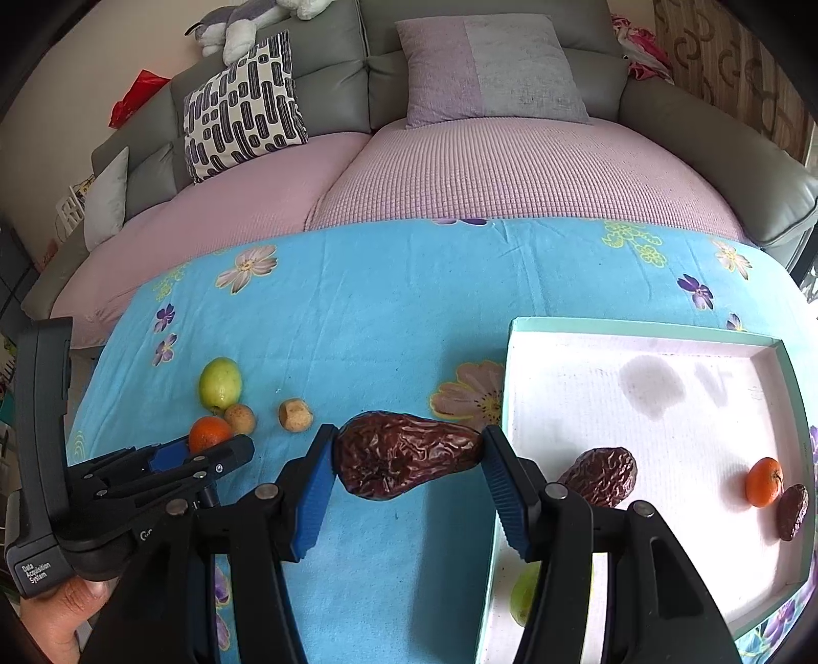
Determine the length of the wrinkled dark-brown fruit seen at (x=384, y=455). A rough figure will do. Reply in plain English.

I'd guess 5 cm.

What's the as-the-crow-flies distance from the white tray seen at (x=645, y=393) to the wrinkled dark-brown fruit seen at (x=384, y=455)? A rough figure will do. Reply in plain English.

Just about 19 cm.

